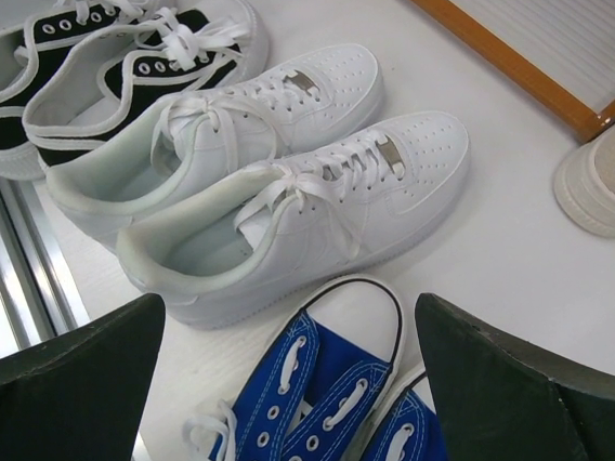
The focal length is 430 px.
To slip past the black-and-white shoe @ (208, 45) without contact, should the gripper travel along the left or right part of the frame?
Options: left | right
right

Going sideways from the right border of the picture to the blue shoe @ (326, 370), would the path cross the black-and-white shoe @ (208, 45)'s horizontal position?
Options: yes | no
no

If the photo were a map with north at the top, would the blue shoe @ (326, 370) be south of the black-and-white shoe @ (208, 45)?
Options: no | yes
yes

